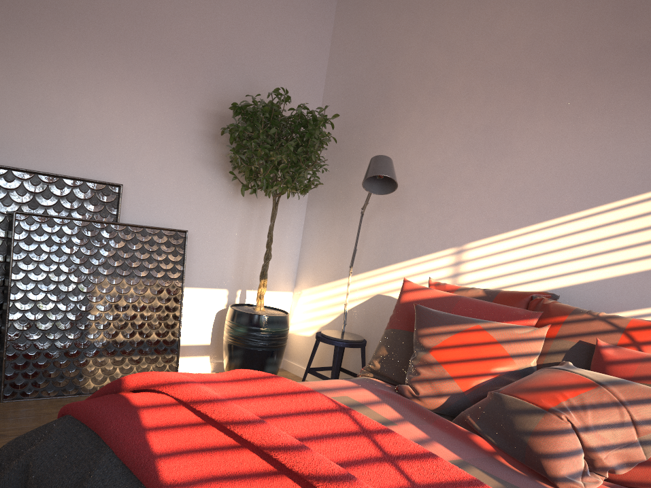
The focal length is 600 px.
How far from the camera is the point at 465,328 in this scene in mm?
2660

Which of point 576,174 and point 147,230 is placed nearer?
point 576,174

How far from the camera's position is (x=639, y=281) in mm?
2793

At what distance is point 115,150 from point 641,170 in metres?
2.90

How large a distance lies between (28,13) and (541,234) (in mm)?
2989

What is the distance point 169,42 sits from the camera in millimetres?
3841

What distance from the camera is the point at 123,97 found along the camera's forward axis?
3698 mm

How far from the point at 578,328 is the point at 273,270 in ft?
8.11

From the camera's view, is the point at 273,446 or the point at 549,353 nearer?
the point at 273,446

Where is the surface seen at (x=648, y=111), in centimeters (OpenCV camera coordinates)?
(151, -62, 284)

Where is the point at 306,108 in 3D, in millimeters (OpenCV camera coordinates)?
(-121, -861, 3890)

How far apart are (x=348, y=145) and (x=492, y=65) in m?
1.22

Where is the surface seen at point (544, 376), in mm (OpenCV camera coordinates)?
(802, 486, 2173)

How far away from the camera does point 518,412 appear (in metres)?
2.03

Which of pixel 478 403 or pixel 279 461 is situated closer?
pixel 279 461

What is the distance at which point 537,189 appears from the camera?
324 centimetres

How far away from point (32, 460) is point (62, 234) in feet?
5.90

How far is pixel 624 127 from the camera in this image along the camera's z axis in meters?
2.92

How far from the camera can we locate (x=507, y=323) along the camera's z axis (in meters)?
2.71

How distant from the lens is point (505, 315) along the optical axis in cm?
281

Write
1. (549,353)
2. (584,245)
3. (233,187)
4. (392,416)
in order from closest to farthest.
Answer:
(392,416)
(549,353)
(584,245)
(233,187)

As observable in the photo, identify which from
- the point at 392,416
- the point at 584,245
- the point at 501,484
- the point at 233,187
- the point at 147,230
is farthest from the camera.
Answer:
the point at 233,187

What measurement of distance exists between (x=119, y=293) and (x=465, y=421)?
2.26 metres
